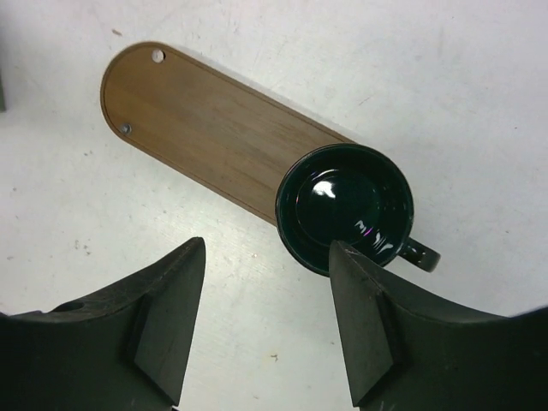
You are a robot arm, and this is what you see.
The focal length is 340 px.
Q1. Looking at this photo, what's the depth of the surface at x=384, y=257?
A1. 0.218 m

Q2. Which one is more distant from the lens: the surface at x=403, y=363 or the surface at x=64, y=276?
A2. the surface at x=64, y=276

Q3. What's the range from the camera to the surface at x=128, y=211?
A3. 0.359 m

